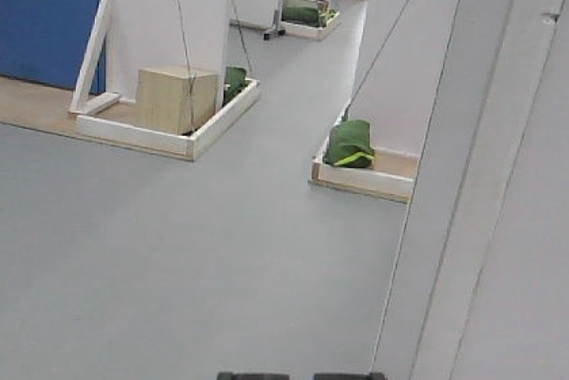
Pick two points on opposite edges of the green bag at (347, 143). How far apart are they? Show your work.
True size ≈ 18.7 cm
Edges: (328, 143), (370, 143)
Size in pixels = 370 - 328 = 42 px
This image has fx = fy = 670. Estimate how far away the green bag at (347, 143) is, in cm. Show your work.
Depth = focal length × true size / size in pixels = 670 × 18.7 / 42 = 298.3 cm
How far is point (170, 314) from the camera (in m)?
1.856
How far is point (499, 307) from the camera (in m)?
0.518
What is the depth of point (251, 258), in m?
2.193
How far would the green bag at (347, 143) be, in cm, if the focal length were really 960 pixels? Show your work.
Depth = focal length × true size / size in pixels = 960 × 18.7 / 42 = 427.4 cm
